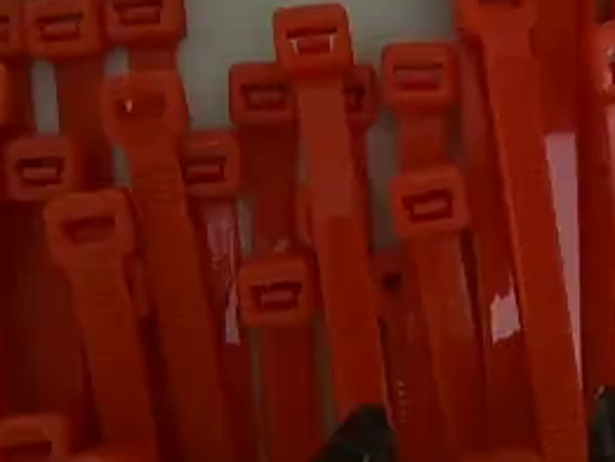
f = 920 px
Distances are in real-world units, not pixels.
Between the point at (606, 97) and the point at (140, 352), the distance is 2.5 inches.
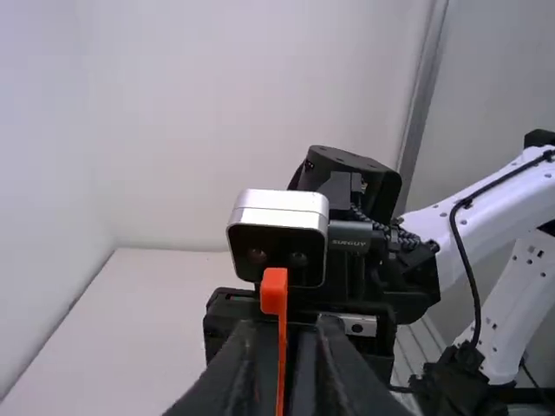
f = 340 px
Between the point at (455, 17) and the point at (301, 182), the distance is 29.2 inches.
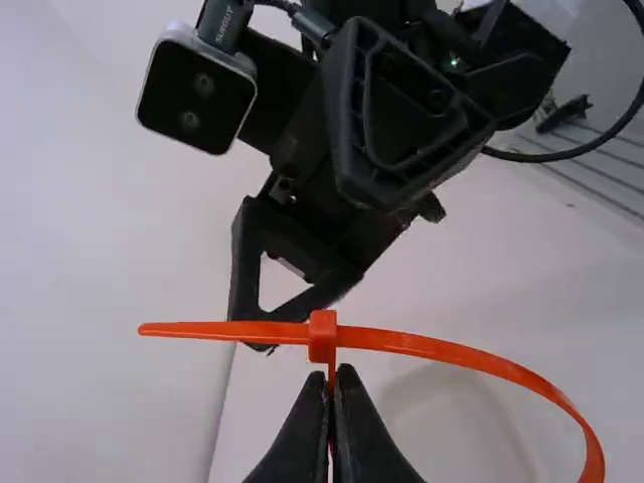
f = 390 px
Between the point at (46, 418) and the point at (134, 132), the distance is 23.9 inches.
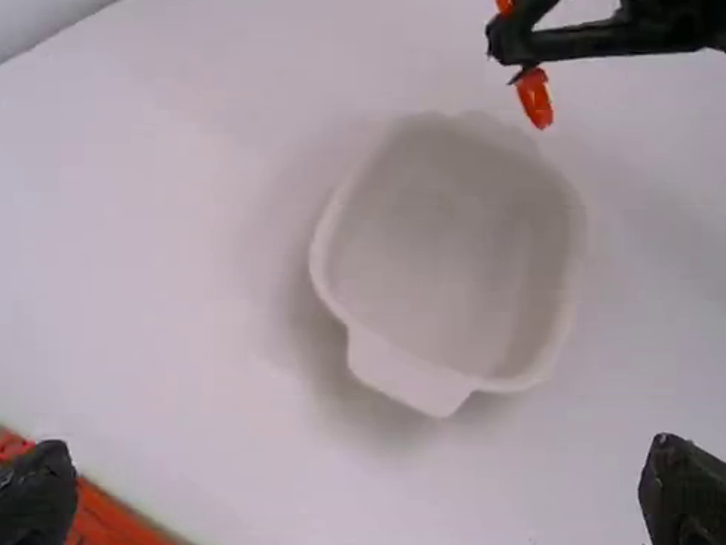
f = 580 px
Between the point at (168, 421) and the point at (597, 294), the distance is 11.0 inches.
